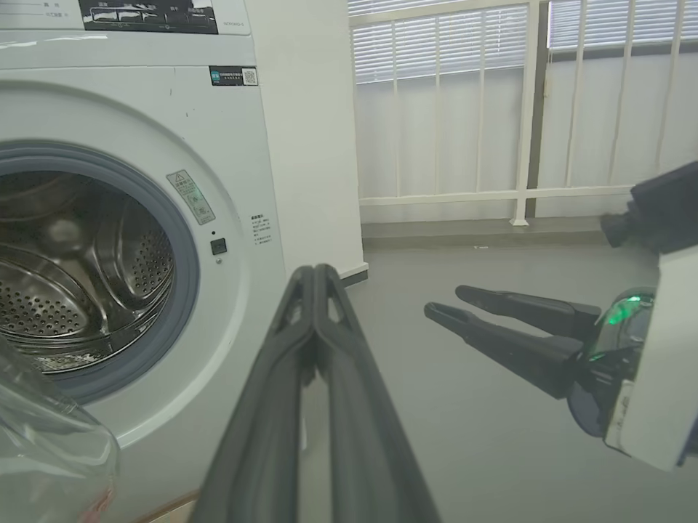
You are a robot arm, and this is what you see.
measured depth of point (618,38): 1351 mm
measured depth of point (381,163): 1788 mm
point (595,93) distance to camera: 1443 mm
point (308,57) observed depth: 1123 mm
farther object (point (662,498) | point (289,38)): point (289,38)
depth to point (136,134): 423 mm
